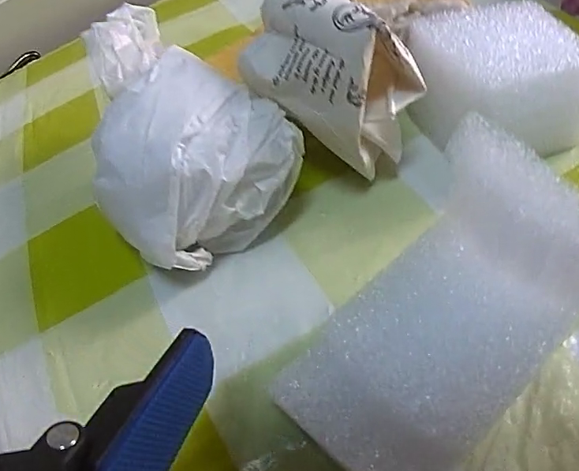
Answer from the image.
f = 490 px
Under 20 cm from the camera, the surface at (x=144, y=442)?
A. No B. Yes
B
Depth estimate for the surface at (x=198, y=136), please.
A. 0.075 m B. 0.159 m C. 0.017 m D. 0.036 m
B
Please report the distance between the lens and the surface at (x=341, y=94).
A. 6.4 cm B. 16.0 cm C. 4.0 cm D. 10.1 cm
B
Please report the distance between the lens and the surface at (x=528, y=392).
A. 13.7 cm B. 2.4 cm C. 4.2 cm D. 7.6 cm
A
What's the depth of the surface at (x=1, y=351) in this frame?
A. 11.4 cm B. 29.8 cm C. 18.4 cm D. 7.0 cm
C
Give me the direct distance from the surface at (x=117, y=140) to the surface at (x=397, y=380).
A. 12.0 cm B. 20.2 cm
A
